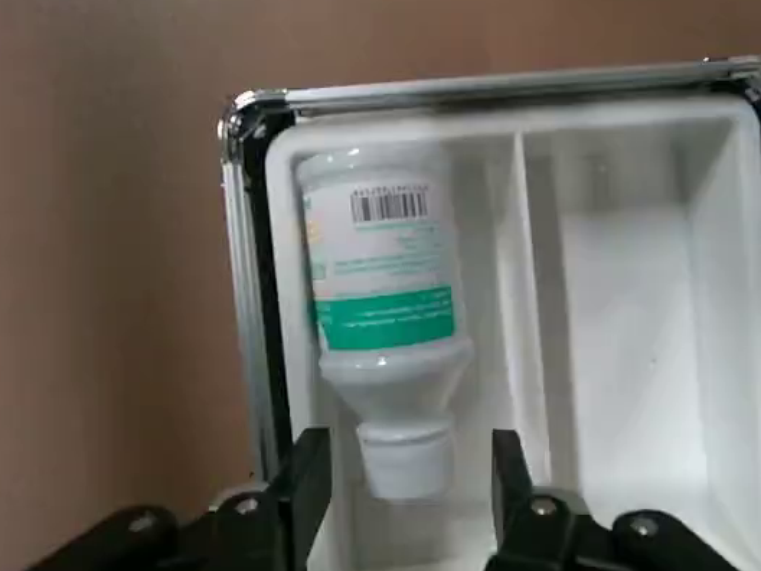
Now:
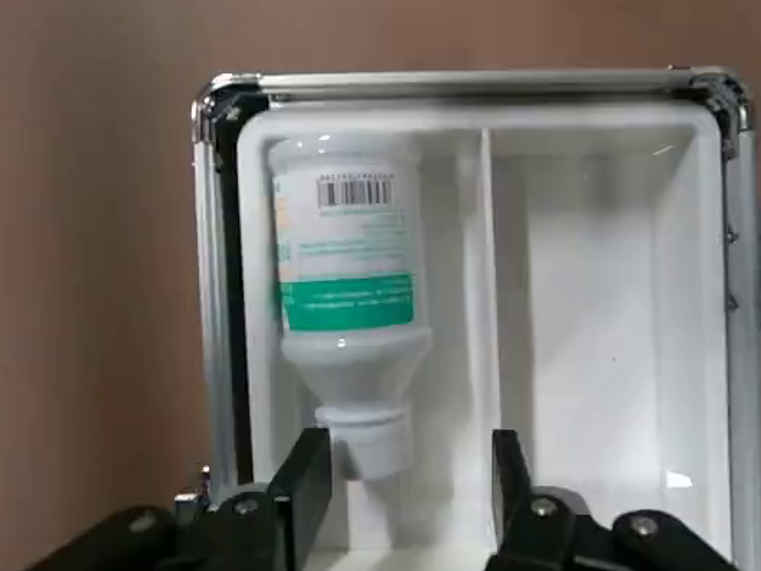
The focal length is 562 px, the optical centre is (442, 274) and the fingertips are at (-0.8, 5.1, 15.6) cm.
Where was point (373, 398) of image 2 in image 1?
[416, 416]
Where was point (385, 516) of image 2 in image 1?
[427, 533]
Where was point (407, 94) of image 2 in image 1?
[435, 102]
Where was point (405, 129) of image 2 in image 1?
[437, 138]
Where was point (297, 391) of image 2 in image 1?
[337, 410]
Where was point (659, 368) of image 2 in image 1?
[703, 367]
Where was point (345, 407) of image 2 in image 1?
[387, 425]
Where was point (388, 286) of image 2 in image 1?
[427, 300]
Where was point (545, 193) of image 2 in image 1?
[579, 194]
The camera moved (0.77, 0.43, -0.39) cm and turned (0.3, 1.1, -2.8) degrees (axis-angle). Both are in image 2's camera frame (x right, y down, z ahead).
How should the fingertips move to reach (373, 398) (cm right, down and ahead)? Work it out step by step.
Same point in image 1: (416, 416)
Lens distortion: small
Corrected for the turn = (416, 416) rotated by (-0.3, -1.1, 2.8) degrees = (398, 418)
Shift in x = 398 - 373 = 25 px
Pixels from centre = 398 - 442 = -44 px
Depth = (focal length · move right - pixels from centre · move ahead) / shift = (562 · 0.77 - (-44) · (-0.39)) / 25 = (432.74 - 17.16) / 25 = 415.58 / 25 = 16.6 cm
Right of the camera = (x - centre x) · depth / focal length = (373 - 442) · 16.6 / 562 = -2.0 cm
Down from the camera = (y - centre y) · depth / focal length = (398 - 274) · 16.6 / 562 = 3.7 cm
From the fingertips = (right, down, depth) - fingertips = (-2.0, 3.7, 16.6) - (-0.8, 5.1, 15.6) = (-1.2, -1.4, 1.0) cm
Is that point where the fingertips would close? maybe
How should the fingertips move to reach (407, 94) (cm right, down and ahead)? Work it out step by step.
Same point in image 1: (435, 102)
Lens distortion: small
Corrected for the turn = (435, 102) rotated by (-0.3, -1.1, 2.8) degrees = (433, 105)
Shift in x = 433 - 407 = 26 px
Pixels from centre = 433 - 442 = -9 px
Depth = (focal length · move right - pixels from centre · move ahead) / shift = (562 · 0.77 - (-9) · (-0.39)) / 26 = (432.74 - 3.51) / 26 = 429.23 / 26 = 16.5 cm
Right of the camera = (x - centre x) · depth / focal length = (407 - 442) · 16.5 / 562 = -1.0 cm
Down from the camera = (y - centre y) · depth / focal length = (94 - 274) · 16.5 / 562 = -5.3 cm
From the fingertips = (right, down, depth) - fingertips = (-1.0, -5.3, 16.5) - (-0.8, 5.1, 15.6) = (-0.2, -10.4, 0.9) cm
Is that point where the fingertips would close? no
